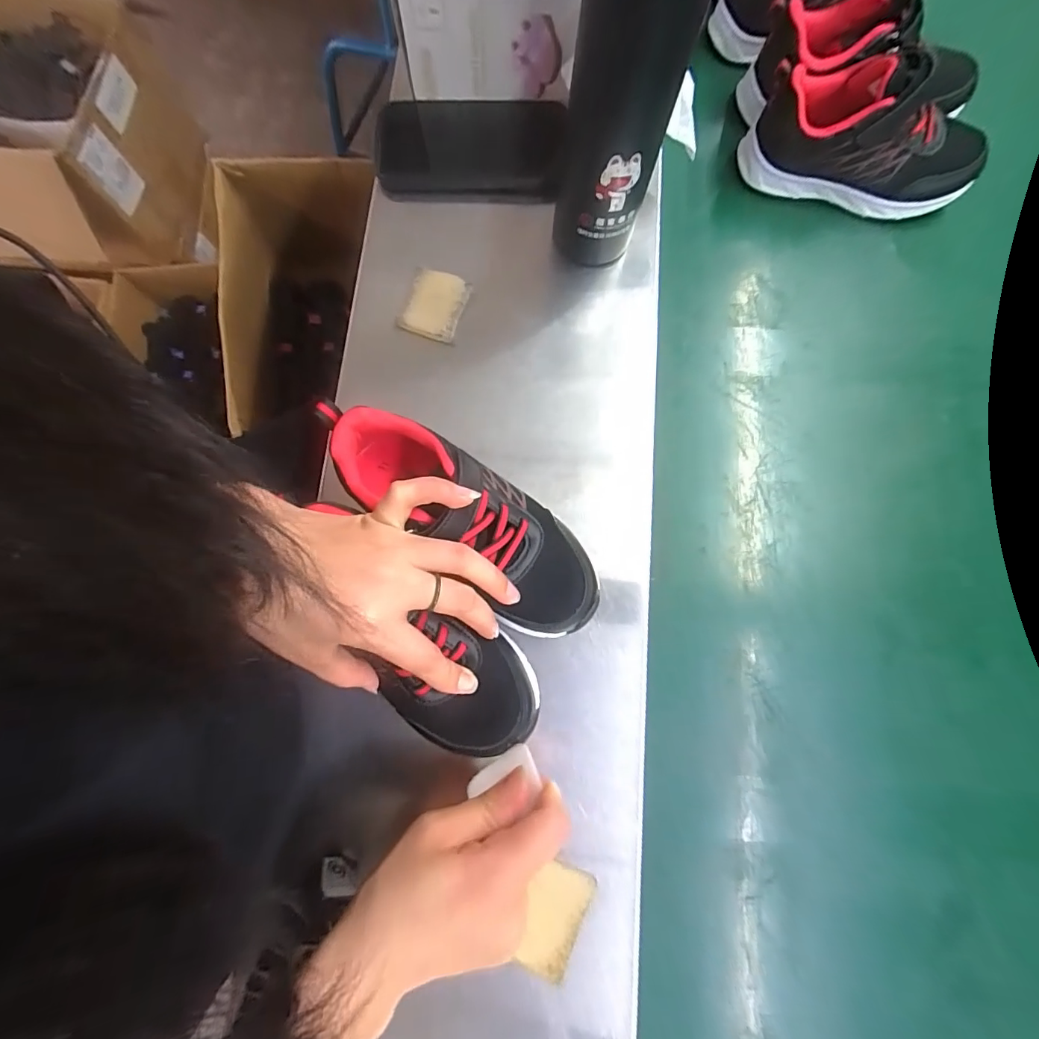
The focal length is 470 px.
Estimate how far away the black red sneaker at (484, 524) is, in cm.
29.2
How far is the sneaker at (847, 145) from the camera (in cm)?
39.4
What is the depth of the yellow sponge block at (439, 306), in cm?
37.0
